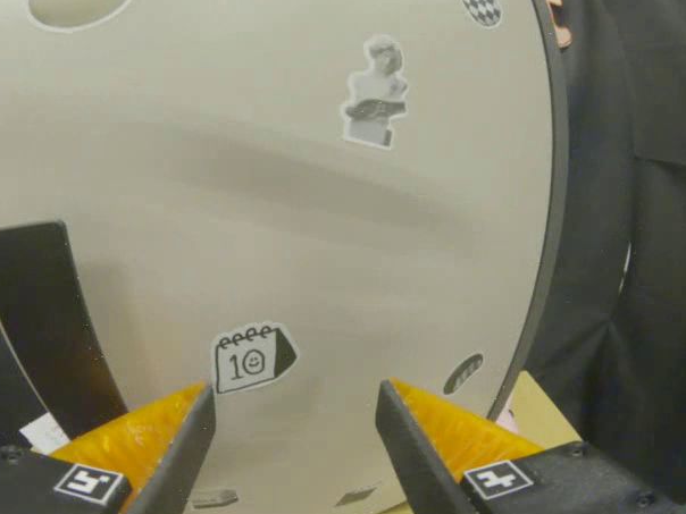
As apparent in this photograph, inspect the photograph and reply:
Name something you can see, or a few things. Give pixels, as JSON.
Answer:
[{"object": "dark handle", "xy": [45, 320]}, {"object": "shoe cabinet door", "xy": [249, 207]}]

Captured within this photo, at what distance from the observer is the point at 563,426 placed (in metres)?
0.61

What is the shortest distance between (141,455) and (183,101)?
0.484 feet

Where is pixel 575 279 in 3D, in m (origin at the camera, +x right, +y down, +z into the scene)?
(0.629, 0.068, 0.857)

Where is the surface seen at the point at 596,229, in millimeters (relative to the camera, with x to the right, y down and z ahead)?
(681, -79, 817)

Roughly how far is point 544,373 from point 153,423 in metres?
1.12

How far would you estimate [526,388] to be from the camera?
758 millimetres

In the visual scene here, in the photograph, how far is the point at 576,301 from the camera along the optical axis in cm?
87.6

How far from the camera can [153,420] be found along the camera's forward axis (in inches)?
4.33

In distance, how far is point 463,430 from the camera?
0.11 m

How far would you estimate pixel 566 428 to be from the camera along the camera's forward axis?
23.74 inches

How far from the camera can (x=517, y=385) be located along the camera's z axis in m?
0.77

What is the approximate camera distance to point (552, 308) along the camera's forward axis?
88.1cm
